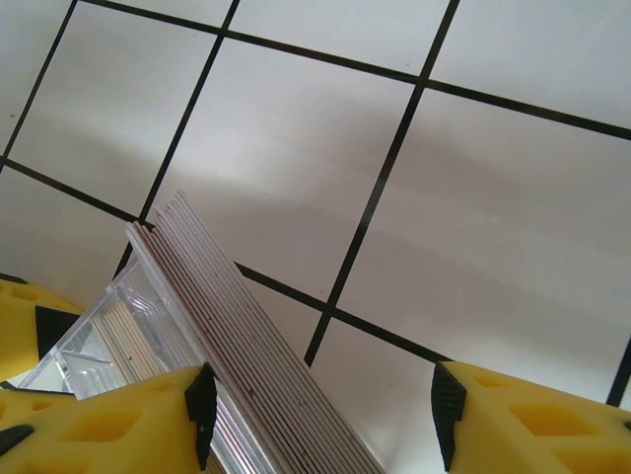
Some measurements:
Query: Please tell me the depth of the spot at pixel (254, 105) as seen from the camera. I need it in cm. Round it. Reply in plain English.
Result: From the viewpoint of this photo, the spot at pixel (254, 105) is 18 centimeters away.
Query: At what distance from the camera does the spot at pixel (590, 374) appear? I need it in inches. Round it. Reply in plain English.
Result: The z-distance from the camera to the spot at pixel (590, 374) is 5 inches.
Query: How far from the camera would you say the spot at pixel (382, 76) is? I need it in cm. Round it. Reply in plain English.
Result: The spot at pixel (382, 76) sits 16 centimeters from the camera.
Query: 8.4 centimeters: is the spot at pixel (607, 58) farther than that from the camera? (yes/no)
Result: Yes.
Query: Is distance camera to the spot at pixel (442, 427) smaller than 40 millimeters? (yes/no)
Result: No.
